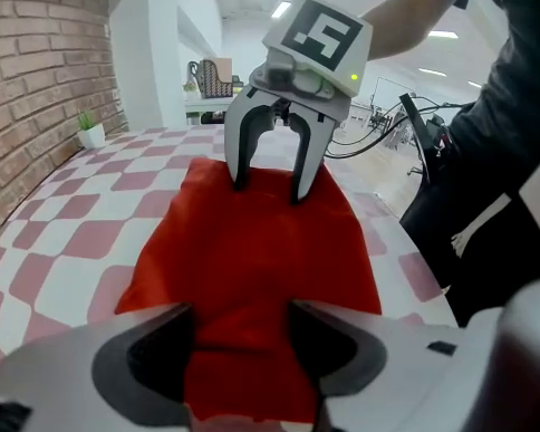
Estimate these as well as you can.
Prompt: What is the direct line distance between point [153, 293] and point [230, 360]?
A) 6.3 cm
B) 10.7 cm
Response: A

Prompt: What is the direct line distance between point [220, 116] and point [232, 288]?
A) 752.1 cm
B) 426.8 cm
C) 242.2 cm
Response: C

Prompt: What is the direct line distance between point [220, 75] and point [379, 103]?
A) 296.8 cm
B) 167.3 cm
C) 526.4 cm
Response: C

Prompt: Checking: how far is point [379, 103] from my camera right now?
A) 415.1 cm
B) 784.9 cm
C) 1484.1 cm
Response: A

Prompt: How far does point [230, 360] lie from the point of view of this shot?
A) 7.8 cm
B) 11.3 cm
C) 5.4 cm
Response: A

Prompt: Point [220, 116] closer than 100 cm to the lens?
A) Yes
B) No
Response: B

